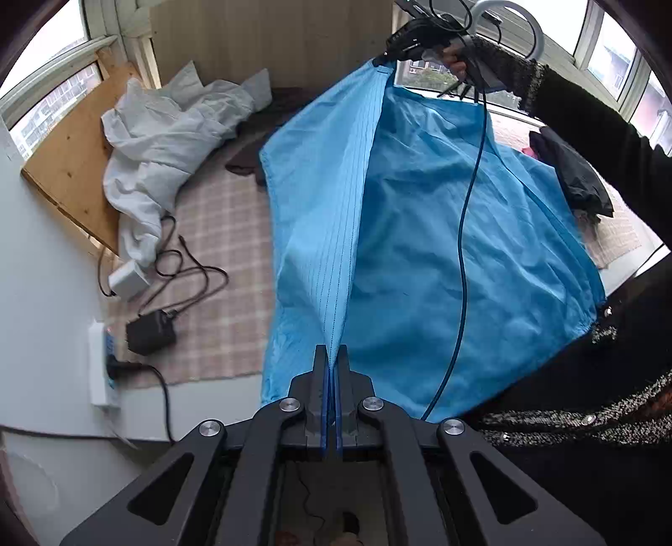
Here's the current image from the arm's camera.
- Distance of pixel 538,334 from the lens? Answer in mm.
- 299 millimetres
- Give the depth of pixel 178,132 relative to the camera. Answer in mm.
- 350 millimetres
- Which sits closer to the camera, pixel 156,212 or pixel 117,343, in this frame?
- pixel 117,343
